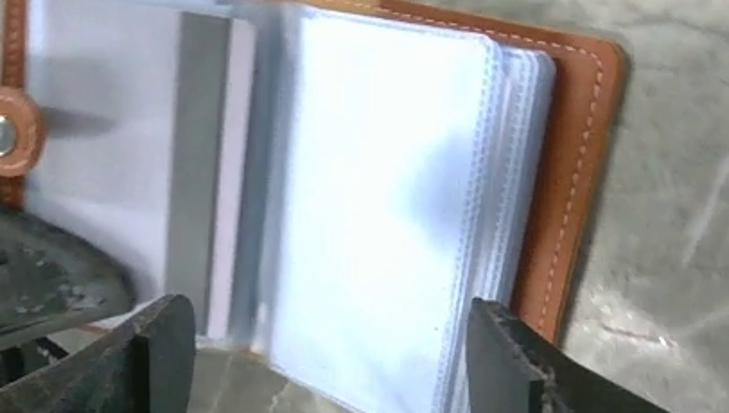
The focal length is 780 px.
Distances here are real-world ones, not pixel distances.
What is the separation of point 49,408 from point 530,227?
0.350 ft

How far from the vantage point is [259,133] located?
197mm

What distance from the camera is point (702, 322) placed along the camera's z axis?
0.146m

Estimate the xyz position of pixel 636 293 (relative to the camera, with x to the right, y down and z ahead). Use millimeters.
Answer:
(54, 17, 155)

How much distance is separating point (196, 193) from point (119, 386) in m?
0.100

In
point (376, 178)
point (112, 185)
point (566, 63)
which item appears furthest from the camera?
point (112, 185)

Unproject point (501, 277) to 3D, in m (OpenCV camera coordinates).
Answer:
(0.029, 0.015, 0.165)

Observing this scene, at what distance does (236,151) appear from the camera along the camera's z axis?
196mm

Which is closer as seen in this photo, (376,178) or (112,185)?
(376,178)

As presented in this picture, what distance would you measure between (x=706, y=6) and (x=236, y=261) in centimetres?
12.6

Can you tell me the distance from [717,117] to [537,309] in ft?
0.180

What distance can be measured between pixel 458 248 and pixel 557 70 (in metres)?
0.042

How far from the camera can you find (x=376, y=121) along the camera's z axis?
17.5 centimetres

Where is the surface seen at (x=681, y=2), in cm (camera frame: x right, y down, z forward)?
(5.7, -3.6, 14.0)

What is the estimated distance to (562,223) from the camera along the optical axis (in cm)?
16.2

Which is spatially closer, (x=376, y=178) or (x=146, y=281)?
(x=376, y=178)

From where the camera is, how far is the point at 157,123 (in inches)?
7.71

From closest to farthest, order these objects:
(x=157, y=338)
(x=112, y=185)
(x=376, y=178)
1. (x=157, y=338)
2. (x=376, y=178)
3. (x=112, y=185)

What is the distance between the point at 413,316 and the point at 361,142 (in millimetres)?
42

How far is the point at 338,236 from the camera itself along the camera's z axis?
18.9 centimetres

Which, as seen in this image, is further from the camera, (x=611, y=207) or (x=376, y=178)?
(x=376, y=178)

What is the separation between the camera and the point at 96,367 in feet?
0.347

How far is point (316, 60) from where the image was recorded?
0.607 feet
